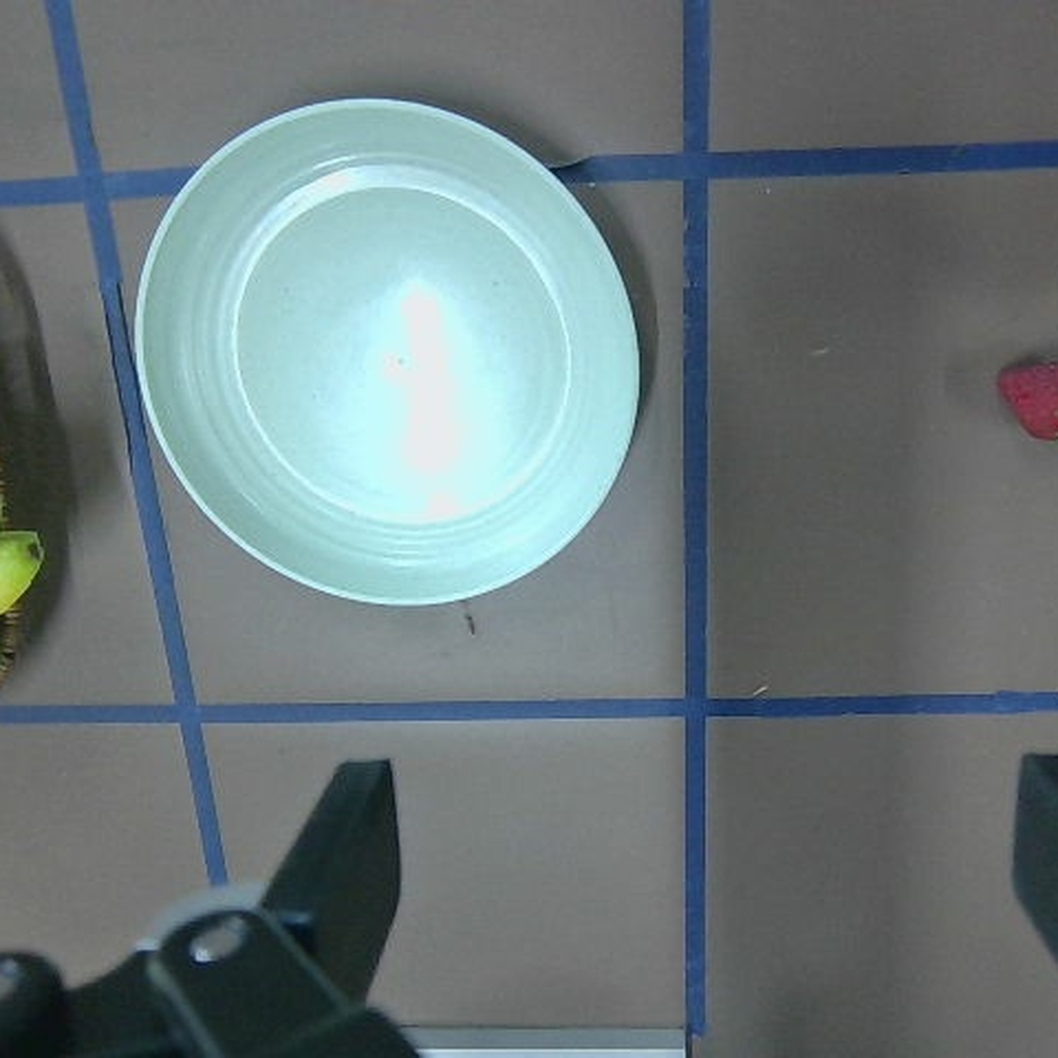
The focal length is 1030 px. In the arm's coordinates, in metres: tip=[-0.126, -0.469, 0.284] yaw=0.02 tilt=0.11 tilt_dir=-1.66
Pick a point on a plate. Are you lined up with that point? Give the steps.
Plate: pixel (384, 336)
Spot straight below the gripper: (680, 407)
Gap right in the picture ≈ -0.118 m
Gap up in the picture ≈ 0.032 m
Picture right, in the arm's axes = (cos(yaw), sin(yaw)) = (cos(0.02), sin(0.02)) = (1.000, 0.020)
Picture up, in the arm's axes = (-sin(yaw), cos(yaw)) = (-0.020, 1.000)
Move = gap right * picture right + gap up * picture up = -0.118 * (1.000, 0.020) + 0.032 * (-0.020, 1.000) = (-0.119, 0.030) m
Target = tip + move = (-0.126, -0.469) + (-0.119, 0.030) = (-0.245, -0.439) m
Distance to move = sqrt((-0.119)^2 + 0.030^2) = 0.123 m
Lined up (within 0.02 m)? 0.123 >= 0.02, so no
